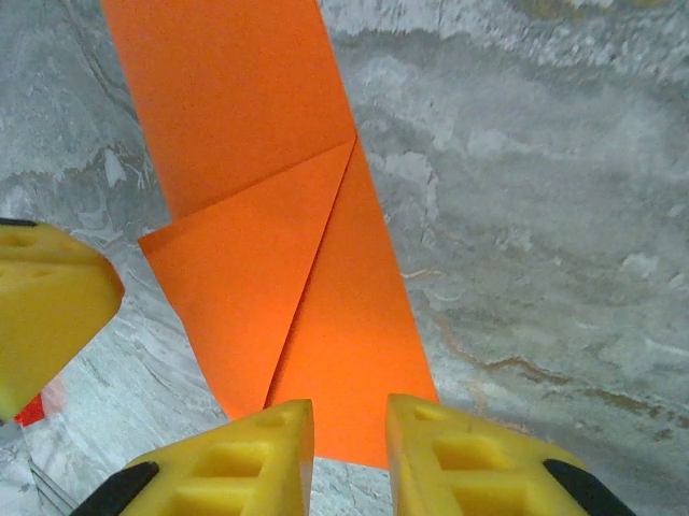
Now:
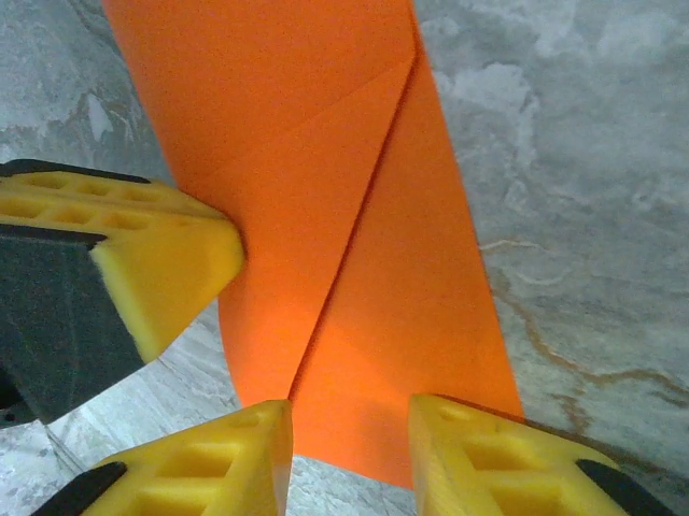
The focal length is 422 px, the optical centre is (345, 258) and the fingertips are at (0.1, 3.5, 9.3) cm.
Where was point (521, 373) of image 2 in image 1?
[440, 367]
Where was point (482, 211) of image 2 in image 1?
[408, 249]
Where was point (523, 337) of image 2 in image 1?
[440, 339]
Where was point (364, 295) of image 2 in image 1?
[323, 313]
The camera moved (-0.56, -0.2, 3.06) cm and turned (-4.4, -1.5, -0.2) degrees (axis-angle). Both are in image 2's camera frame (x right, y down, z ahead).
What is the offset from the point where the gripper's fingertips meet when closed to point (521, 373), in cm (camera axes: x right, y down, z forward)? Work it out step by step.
Same point in image 1: (440, 367)
Lens distortion: small
Corrected for the turn = (440, 367) rotated by (4.4, 1.5, 0.2) degrees = (450, 334)
Parallax in x = 450 - 521 = -71 px
Pixels from centre = 450 - 345 = 105 px
Depth = (focal length * move right - pixels from centre * move ahead) / parallax = (422 * (-0.56) - 105 * 3.06) / (-71) = (-236.32 - 321.3) / (-71) = -557.62 / (-71) = 7.9 cm
Right of the camera = (x - centre x) * depth / focal length = (521 - 345) * 7.9 / 422 = 3.3 cm
Down from the camera = (y - centre y) * depth / focal length = (373 - 258) * 7.9 / 422 = 2.2 cm
From the fingertips = (right, down, depth) - fingertips = (3.3, 2.2, 7.9) - (0.1, 3.5, 9.3) = (3.2, -1.3, -1.4) cm
Would the fingertips close on that exact spot? no
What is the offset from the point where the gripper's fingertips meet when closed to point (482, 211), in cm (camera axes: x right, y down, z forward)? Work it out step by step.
Same point in image 1: (408, 249)
Lens distortion: small
Corrected for the turn = (408, 249) rotated by (4.4, 1.5, 0.2) degrees = (420, 217)
Parallax in x = 420 - 482 = -62 px
Pixels from centre = 420 - 345 = 75 px
Depth = (focal length * move right - pixels from centre * move ahead) / parallax = (422 * (-0.56) - 75 * 3.06) / (-62) = (-236.32 - 229.5) / (-62) = -465.82 / (-62) = 7.5 cm
Right of the camera = (x - centre x) * depth / focal length = (482 - 345) * 7.5 / 422 = 2.4 cm
Down from the camera = (y - centre y) * depth / focal length = (211 - 258) * 7.5 / 422 = -0.8 cm
From the fingertips = (right, down, depth) - fingertips = (2.4, -0.8, 7.5) - (0.1, 3.5, 9.3) = (2.3, -4.3, -1.8) cm
Would the fingertips close on that exact spot? no
